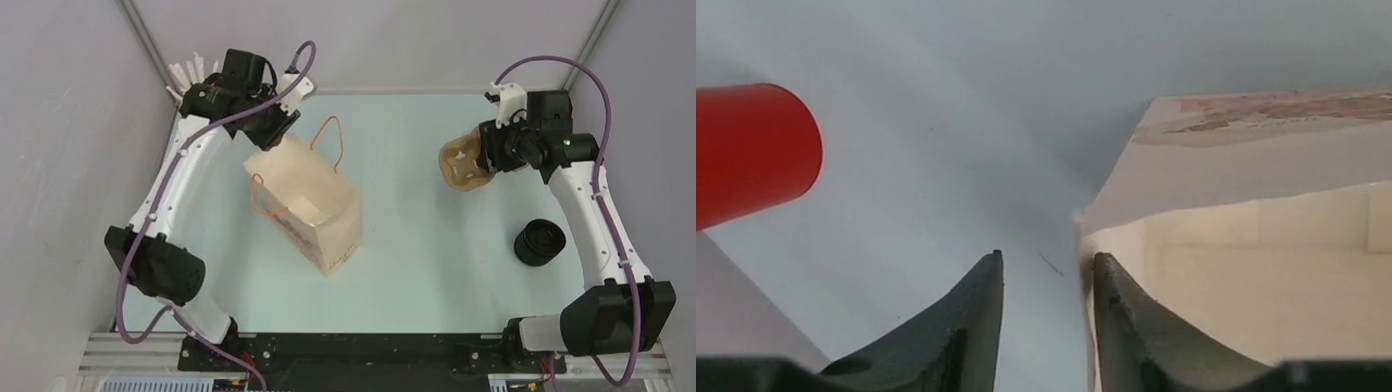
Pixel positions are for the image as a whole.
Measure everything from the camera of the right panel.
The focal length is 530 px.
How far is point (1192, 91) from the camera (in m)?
0.365
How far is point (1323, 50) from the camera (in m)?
0.338
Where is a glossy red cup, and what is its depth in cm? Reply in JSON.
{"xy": [716, 159], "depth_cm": 35.5}
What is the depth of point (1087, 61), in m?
0.378
